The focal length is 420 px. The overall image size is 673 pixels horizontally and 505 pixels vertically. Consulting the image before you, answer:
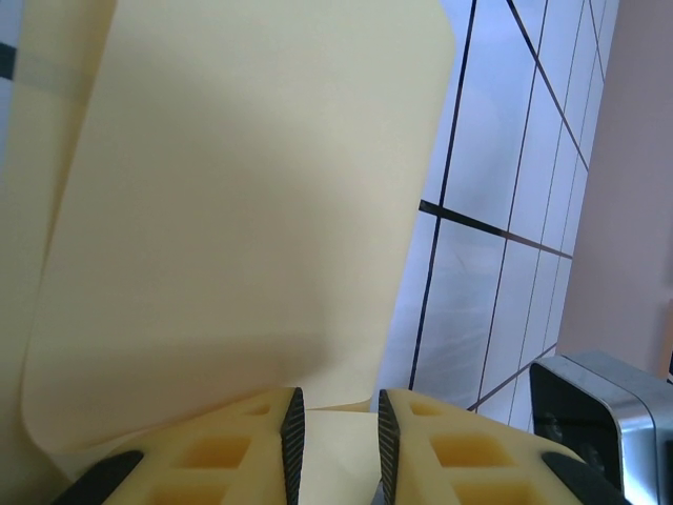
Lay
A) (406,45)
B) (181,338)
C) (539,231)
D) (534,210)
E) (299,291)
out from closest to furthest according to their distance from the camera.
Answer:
(181,338) < (299,291) < (406,45) < (534,210) < (539,231)

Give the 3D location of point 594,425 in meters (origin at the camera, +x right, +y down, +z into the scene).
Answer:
(0.071, 0.046, 0.112)

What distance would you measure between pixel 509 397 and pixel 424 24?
0.278 metres

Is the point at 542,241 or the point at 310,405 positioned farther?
the point at 542,241

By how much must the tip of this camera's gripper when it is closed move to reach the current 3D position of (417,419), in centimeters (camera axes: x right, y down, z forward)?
(1.3, -0.5, -2.0)

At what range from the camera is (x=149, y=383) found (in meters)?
0.071

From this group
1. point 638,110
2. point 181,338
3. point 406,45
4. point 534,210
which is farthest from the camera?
point 638,110

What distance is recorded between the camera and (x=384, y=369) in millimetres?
141

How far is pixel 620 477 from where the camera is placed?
10.4 cm

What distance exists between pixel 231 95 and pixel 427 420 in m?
0.068

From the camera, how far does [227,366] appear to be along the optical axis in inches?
3.32

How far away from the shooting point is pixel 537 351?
0.381 m

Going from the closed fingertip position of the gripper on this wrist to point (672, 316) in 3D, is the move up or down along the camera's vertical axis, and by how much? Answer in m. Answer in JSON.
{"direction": "down", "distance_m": 0.037}

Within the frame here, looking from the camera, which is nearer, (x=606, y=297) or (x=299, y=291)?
(x=299, y=291)

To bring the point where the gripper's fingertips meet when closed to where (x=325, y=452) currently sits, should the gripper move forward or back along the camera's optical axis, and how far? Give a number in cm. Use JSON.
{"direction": "forward", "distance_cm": 2.4}

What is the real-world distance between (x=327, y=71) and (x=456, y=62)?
7.6cm

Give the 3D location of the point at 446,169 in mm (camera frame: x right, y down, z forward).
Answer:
(42, -32, 157)

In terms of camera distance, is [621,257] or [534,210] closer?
[534,210]

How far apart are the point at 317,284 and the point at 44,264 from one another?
59 millimetres

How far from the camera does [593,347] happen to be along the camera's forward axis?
20.55 inches

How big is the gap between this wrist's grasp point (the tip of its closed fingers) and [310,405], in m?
0.019

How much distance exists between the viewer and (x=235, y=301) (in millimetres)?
83

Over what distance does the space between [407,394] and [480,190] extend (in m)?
0.131

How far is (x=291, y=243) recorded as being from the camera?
0.094 meters

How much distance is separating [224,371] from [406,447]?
39 mm

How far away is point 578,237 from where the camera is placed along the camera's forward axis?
1.749 ft

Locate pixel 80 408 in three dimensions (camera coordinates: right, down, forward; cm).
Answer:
(-3.9, 2.3, 6.3)
